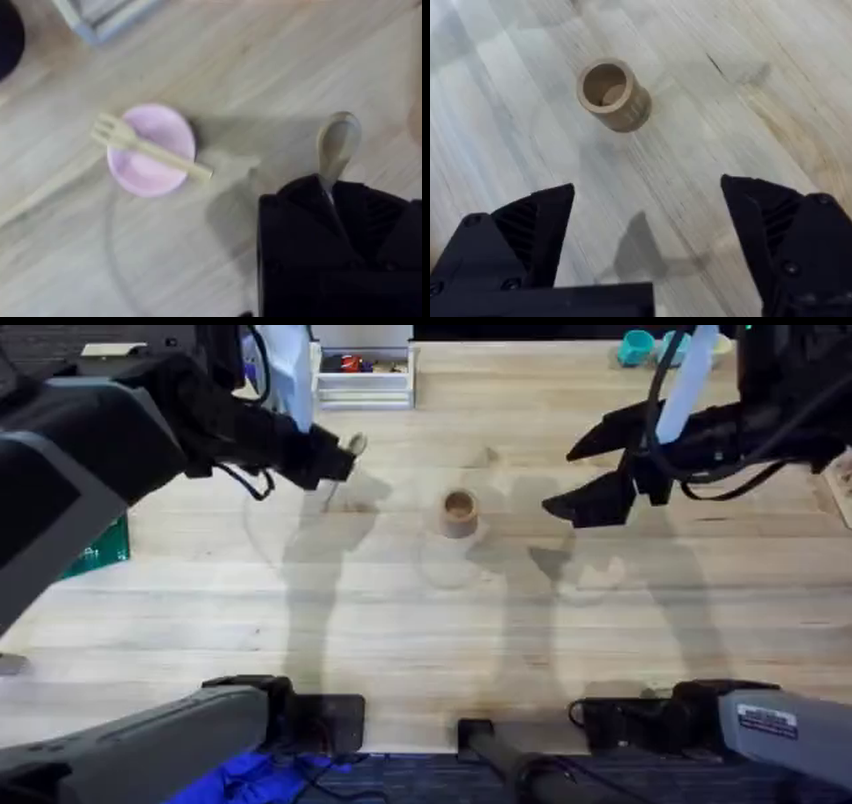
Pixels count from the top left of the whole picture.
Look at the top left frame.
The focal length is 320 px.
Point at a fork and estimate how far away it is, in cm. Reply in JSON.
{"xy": [150, 150], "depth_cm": 29.6}
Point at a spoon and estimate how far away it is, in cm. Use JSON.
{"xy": [337, 150], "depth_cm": 20.0}
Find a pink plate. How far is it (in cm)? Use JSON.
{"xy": [150, 171], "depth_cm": 29.7}
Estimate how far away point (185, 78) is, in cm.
30.2
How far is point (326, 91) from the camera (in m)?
0.305
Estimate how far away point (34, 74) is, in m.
0.299
